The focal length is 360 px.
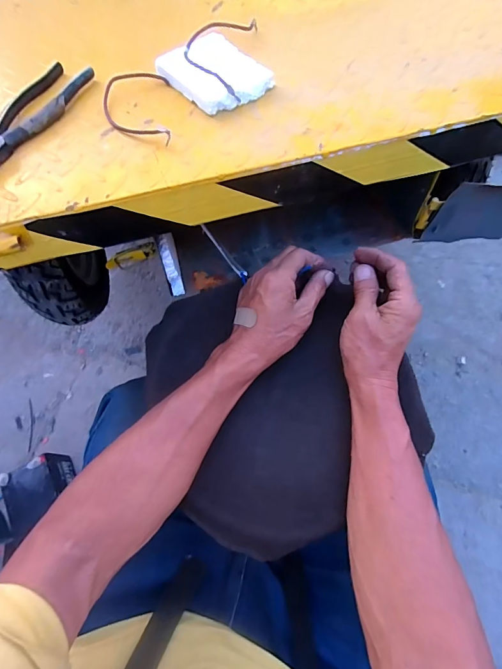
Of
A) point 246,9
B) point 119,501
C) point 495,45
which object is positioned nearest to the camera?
point 119,501

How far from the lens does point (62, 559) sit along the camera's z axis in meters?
0.286

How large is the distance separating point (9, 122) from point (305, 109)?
0.944ft

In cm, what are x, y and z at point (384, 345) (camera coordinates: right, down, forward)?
(12.8, 1.0, 34.5)

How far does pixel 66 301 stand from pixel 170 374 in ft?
0.880

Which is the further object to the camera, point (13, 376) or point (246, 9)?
point (13, 376)

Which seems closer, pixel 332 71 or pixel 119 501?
pixel 119 501

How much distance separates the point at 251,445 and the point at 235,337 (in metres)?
0.117

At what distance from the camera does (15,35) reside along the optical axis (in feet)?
1.423

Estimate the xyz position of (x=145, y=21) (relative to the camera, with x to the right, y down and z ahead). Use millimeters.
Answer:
(-128, -382, 439)

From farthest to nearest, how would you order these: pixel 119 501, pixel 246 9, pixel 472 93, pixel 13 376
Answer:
pixel 13 376
pixel 246 9
pixel 472 93
pixel 119 501

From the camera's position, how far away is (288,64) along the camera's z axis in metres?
0.381

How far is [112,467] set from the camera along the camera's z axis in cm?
32.6

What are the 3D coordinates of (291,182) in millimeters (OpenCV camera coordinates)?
(38, -144, 340)

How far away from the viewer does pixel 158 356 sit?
0.426 m

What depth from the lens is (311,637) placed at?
1.388 feet

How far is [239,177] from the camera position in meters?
0.322

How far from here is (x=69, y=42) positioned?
0.422m

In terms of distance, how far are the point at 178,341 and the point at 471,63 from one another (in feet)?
1.406

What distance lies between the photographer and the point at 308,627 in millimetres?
430

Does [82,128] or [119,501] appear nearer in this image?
[119,501]

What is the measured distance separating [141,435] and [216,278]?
0.719ft

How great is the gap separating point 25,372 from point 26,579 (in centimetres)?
70.3
